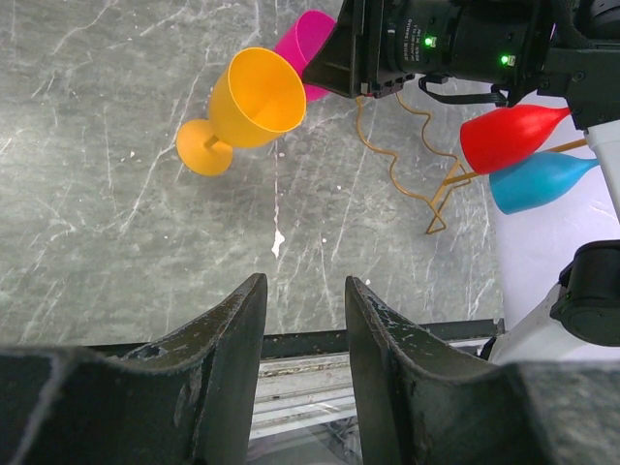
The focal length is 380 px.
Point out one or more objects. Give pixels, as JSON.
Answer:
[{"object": "yellow glass", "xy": [247, 102]}, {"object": "red glass", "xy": [509, 136]}, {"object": "blue glass", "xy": [538, 179]}]

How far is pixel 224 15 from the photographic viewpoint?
533 mm

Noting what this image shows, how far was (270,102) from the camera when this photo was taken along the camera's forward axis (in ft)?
1.349

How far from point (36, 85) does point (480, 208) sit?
82.1cm

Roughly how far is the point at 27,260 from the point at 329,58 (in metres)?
0.345

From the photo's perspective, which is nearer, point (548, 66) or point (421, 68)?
point (548, 66)

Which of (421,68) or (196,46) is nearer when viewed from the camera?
(421,68)

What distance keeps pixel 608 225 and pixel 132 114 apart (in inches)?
33.78

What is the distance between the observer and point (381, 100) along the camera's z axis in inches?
27.85

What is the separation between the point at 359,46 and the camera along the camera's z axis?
0.318 metres

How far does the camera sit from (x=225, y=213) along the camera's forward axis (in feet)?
1.598

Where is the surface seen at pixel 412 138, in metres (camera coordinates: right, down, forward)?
(0.204, -0.191, 0.746)

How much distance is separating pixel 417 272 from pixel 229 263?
0.366m

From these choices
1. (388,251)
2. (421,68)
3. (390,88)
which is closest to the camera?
(421,68)

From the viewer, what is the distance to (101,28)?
43.2 cm

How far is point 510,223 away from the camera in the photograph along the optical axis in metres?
0.900

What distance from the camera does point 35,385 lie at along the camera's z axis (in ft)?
0.110

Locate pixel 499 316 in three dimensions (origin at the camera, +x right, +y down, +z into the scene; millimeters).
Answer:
(423, 180, 836)
